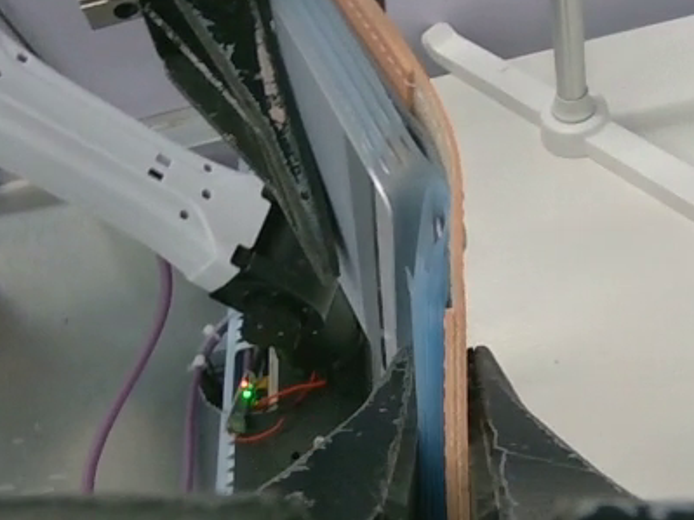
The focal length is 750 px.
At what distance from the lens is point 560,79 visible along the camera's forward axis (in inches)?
22.70

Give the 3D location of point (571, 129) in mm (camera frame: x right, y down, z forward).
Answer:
(183, -106, 595)

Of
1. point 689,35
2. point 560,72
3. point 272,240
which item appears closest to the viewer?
point 272,240

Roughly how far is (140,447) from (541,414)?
302 millimetres

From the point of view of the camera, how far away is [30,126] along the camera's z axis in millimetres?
420

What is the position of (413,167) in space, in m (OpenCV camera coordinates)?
(0.011, -0.015, 0.121)

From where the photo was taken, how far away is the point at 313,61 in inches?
5.50

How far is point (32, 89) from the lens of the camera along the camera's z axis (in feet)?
1.39

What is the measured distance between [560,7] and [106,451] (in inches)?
18.49

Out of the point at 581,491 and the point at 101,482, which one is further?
the point at 101,482

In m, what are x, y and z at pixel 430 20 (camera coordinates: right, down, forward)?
(0.082, -0.230, 0.722)

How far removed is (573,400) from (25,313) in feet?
1.59

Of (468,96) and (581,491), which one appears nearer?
(581,491)

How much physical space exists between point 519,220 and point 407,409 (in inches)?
19.93

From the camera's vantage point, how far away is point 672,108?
0.60 metres

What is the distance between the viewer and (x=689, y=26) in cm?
65.1

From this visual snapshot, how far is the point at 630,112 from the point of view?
61.8 centimetres

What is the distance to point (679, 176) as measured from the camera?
0.54 m

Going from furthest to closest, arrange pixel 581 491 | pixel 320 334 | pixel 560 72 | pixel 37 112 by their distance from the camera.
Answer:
1. pixel 560 72
2. pixel 320 334
3. pixel 37 112
4. pixel 581 491

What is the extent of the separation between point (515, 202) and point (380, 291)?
18.77 inches

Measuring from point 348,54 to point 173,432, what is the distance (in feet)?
1.63

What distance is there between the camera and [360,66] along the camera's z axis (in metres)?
0.13

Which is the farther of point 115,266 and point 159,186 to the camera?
point 115,266
